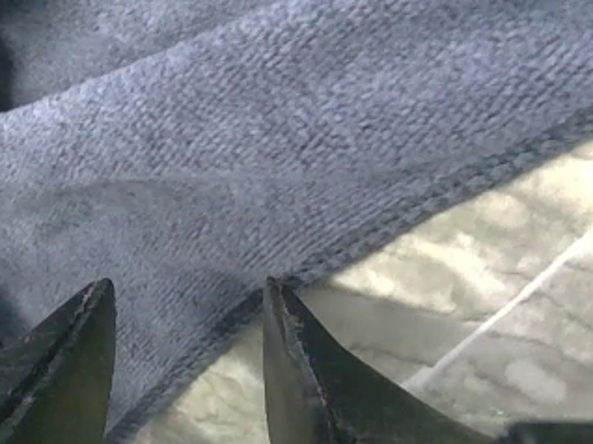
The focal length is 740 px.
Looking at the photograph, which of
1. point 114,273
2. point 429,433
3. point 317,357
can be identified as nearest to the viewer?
point 429,433

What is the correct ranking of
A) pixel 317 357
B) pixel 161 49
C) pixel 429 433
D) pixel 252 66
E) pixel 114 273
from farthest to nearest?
pixel 114 273
pixel 161 49
pixel 252 66
pixel 317 357
pixel 429 433

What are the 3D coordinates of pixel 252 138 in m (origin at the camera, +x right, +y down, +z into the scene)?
(-0.008, -0.015, 0.130)

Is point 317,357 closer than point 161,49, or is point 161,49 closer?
point 317,357

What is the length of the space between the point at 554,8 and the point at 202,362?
0.106 metres

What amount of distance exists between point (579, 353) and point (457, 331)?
20 mm

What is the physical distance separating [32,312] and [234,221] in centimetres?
7.8

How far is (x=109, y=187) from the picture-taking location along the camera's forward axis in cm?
15.8

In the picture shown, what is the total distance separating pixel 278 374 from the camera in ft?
0.383

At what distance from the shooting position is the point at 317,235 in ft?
0.466

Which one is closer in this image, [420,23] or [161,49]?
[420,23]

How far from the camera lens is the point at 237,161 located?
0.134 meters

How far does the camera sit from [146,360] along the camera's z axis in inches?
6.96

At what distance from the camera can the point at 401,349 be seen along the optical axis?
14.4 centimetres

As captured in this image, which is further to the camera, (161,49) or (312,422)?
(161,49)

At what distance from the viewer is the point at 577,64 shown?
0.351 feet

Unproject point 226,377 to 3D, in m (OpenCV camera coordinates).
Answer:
(-0.017, 0.036, 0.171)

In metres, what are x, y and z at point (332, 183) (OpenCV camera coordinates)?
(0.006, -0.007, 0.134)

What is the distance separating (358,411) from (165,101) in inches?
2.69

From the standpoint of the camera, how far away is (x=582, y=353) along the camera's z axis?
0.415ft

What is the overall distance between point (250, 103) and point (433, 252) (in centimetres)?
4.2

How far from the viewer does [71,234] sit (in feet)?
0.569
